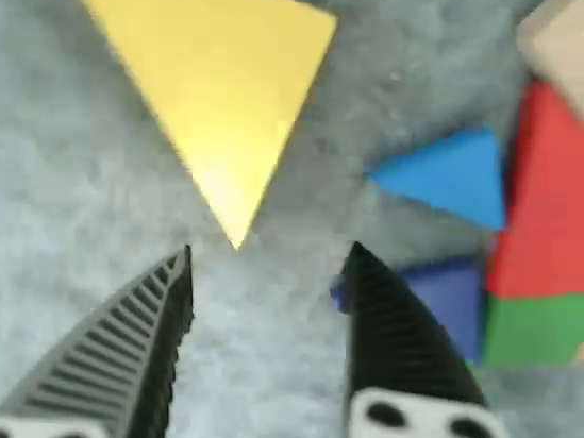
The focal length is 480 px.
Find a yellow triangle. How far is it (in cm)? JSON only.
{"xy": [220, 52], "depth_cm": 10.5}
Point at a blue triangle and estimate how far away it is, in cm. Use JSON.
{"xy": [452, 174], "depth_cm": 13.4}
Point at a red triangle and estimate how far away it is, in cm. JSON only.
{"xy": [537, 259], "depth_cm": 15.6}
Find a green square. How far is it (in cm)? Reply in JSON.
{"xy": [531, 331], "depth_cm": 17.0}
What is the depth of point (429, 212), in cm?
15.1
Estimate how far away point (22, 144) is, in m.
0.13
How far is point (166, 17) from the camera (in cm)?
10.3
